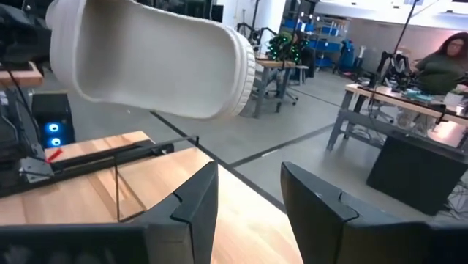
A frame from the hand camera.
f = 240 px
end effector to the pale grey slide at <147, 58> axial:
12.9 cm
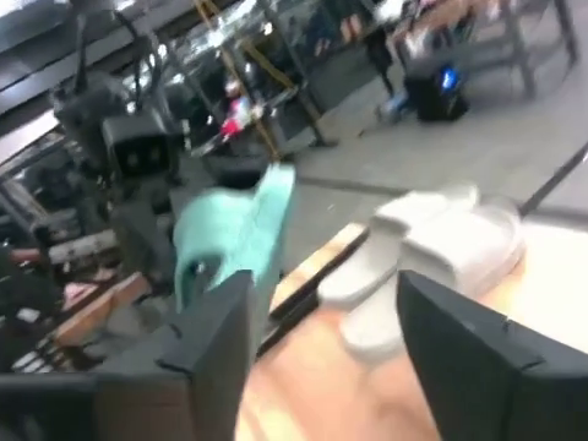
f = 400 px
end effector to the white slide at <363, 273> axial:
36.5 cm
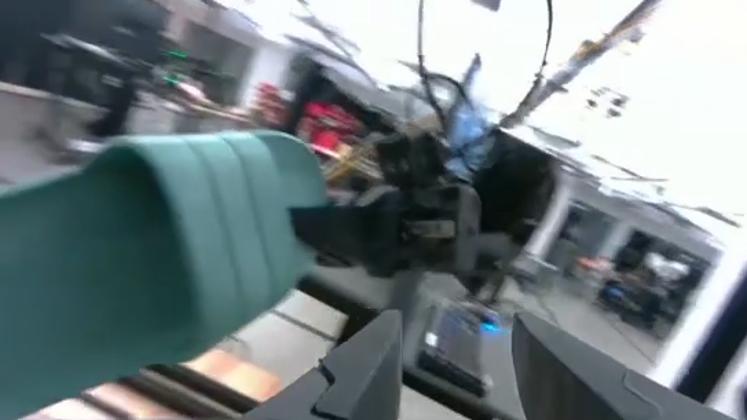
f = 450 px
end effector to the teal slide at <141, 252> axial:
10.9 cm
